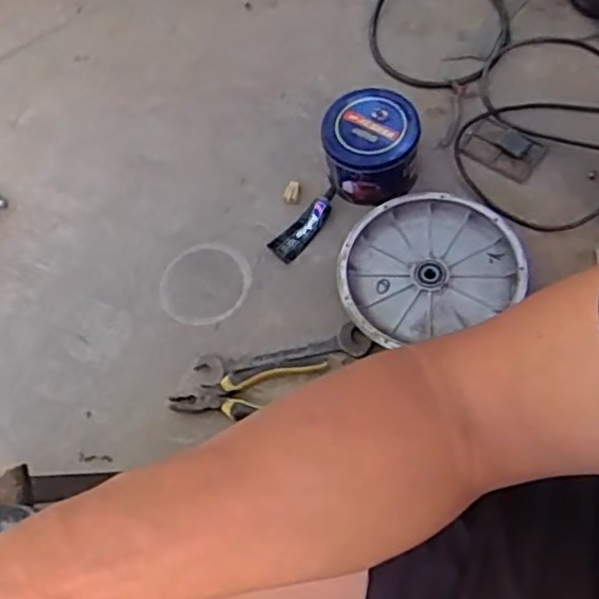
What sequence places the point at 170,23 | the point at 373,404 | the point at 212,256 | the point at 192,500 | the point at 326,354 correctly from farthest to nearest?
the point at 170,23 > the point at 212,256 > the point at 326,354 > the point at 373,404 > the point at 192,500

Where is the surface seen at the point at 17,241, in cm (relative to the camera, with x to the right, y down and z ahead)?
(-38.6, -8.0, 95.0)

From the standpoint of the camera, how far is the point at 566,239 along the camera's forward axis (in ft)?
2.735

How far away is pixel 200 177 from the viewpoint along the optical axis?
3.135ft

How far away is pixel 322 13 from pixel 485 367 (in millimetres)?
825

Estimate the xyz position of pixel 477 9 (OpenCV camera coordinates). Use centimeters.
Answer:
(25.2, -41.0, 98.2)

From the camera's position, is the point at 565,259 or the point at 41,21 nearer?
the point at 565,259

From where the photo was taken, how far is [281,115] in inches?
38.72

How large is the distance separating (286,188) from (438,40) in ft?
1.006

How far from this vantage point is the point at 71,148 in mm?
1003

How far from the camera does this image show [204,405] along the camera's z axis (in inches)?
31.91

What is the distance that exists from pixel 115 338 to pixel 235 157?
0.981 ft

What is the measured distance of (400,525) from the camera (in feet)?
1.167

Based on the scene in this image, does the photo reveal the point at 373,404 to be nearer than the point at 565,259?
Yes

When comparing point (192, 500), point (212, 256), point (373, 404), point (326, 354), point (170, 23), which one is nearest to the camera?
point (192, 500)

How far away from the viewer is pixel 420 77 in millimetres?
957

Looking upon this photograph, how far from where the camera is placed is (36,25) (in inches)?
43.59

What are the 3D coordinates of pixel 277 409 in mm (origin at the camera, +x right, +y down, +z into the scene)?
(-12, 58, 371)

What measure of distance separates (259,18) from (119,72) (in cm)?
23.0

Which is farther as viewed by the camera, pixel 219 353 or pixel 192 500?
pixel 219 353

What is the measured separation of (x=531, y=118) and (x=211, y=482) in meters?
0.732

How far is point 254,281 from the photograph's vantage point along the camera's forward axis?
884 mm

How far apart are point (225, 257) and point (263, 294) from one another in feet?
0.251
